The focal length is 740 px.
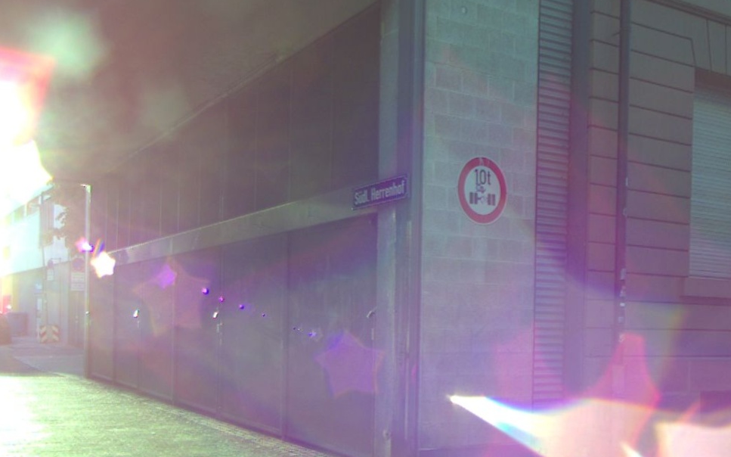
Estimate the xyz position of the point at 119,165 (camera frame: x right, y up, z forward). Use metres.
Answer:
(-4.89, 1.22, 14.54)

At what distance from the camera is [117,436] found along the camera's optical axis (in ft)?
25.5

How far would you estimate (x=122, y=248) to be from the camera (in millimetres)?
13747

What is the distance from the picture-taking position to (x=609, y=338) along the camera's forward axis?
24.5ft

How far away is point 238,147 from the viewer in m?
9.78

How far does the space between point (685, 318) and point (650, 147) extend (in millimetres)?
1808

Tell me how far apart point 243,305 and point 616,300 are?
14.0ft

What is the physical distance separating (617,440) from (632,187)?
246 cm

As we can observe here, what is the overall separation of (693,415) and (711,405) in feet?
1.13

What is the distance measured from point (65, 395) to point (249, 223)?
5.01 m

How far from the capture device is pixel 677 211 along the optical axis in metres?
8.40

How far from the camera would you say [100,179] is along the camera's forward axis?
15827mm

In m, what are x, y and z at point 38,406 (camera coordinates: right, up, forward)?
(-4.74, -2.45, 10.16)

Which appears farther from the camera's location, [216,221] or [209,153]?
[209,153]

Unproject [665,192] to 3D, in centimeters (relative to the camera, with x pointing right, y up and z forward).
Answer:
(311, 34, 833)

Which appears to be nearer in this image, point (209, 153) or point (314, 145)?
point (314, 145)

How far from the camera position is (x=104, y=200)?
50.8 feet

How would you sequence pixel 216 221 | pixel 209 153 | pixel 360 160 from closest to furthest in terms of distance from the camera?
pixel 360 160, pixel 216 221, pixel 209 153

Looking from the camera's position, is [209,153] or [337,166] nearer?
[337,166]

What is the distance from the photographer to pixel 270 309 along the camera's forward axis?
28.0 feet

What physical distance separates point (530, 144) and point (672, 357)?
2.70 m

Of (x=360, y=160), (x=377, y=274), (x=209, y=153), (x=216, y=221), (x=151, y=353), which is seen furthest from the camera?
(x=151, y=353)

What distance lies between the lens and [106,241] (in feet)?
49.4
